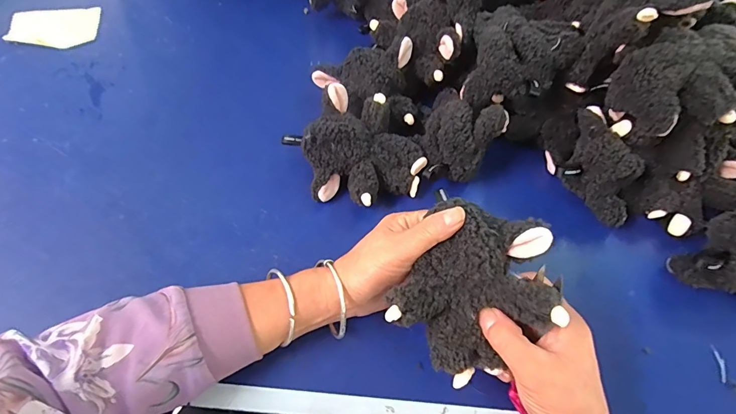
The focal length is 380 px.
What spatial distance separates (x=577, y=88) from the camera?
418mm

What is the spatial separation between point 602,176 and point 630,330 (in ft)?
0.49

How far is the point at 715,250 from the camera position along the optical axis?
34.2cm

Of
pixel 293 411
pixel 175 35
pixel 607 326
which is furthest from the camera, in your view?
pixel 175 35

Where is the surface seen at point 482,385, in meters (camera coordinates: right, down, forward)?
(0.098, 0.153, 0.328)

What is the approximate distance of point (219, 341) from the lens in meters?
0.29

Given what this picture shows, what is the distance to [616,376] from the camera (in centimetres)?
33.8

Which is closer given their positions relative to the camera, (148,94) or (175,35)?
(148,94)

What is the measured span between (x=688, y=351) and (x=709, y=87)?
0.24 meters

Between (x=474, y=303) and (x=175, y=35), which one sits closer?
(x=474, y=303)

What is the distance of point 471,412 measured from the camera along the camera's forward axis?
0.32 metres

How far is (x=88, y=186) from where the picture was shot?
0.44 metres

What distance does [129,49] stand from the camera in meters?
0.55

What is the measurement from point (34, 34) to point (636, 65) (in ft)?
2.49

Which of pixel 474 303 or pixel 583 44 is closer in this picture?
pixel 474 303

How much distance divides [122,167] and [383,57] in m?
0.34

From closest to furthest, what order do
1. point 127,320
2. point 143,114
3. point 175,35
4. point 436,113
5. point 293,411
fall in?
point 127,320 < point 293,411 < point 436,113 < point 143,114 < point 175,35

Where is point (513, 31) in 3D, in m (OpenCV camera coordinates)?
(0.152, -0.184, 0.399)

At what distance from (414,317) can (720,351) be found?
0.995ft

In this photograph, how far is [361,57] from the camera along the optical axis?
44.6 cm

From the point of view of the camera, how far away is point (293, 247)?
1.310 ft

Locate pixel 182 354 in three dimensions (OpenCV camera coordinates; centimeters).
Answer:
(-13.5, 10.7, 27.7)

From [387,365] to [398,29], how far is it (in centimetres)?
39.0
